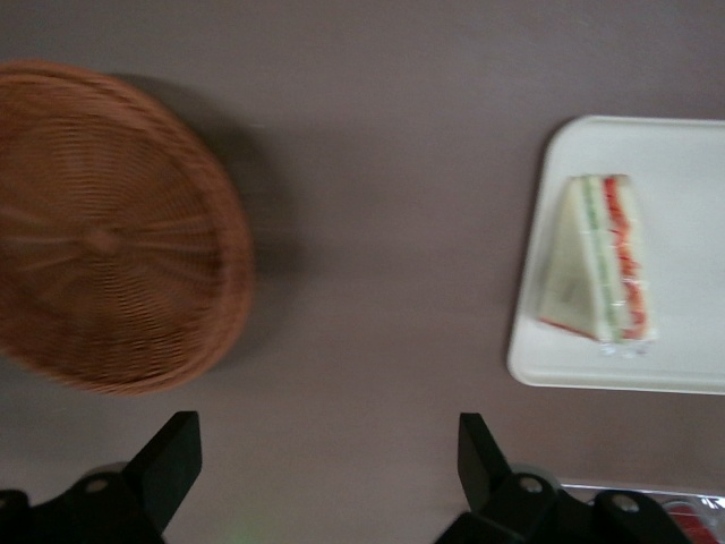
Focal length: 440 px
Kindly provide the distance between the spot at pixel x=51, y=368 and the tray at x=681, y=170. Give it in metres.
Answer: 0.605
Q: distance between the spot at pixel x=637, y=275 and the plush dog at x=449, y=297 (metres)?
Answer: not in frame
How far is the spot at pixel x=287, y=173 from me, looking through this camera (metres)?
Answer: 0.388
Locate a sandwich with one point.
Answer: x=598, y=275
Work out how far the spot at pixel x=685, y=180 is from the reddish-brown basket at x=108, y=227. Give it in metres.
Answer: 0.517
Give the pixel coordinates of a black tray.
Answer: no black tray in view
